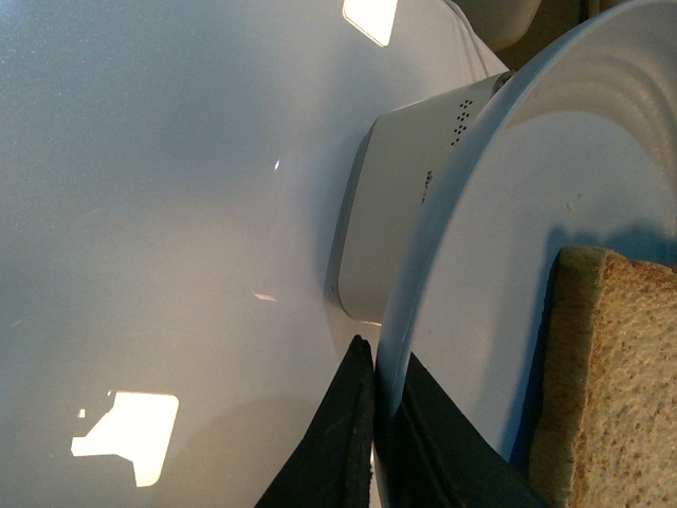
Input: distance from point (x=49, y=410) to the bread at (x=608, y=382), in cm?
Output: 34.6 cm.
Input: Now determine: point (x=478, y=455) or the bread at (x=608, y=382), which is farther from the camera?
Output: The bread at (x=608, y=382).
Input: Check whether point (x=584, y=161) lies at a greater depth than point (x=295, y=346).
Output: No.
